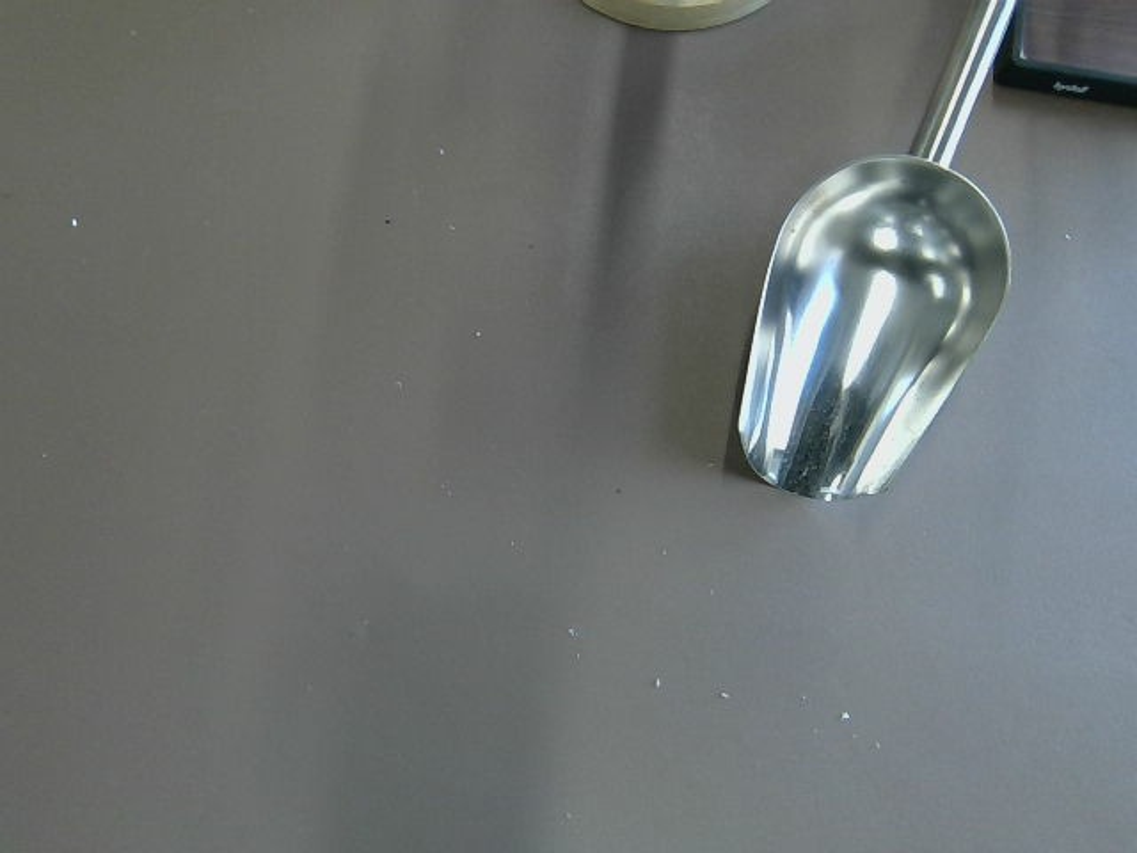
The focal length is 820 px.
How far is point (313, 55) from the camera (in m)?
0.406
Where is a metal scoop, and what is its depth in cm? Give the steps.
Location: (890, 265)
Endpoints: (793, 209), (1006, 280)
Apparent size = √((1006 - 793)² + (280 - 209)²) = 225 px
True size ≈ 9.3 cm
Distance from the camera = focal length · true size / apparent size = 820 · 9.3 / 225 = 33.9 cm
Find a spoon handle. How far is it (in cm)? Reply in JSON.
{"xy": [972, 54], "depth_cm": 34.8}
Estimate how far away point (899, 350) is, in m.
0.355
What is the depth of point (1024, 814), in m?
0.345
